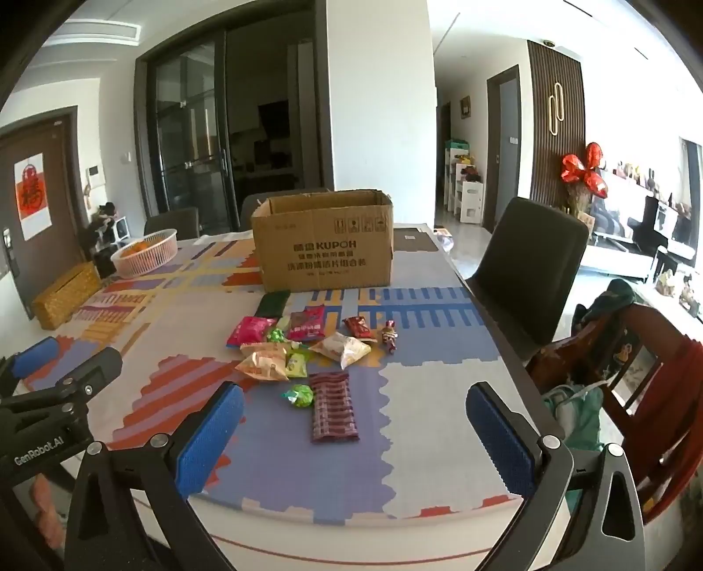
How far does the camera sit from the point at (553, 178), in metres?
1.874 m
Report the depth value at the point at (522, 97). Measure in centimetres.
168.1 cm
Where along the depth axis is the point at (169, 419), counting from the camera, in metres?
0.245 m
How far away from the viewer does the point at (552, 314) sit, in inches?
23.2 in
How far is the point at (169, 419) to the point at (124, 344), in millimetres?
242 mm
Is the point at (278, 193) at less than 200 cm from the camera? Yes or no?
yes
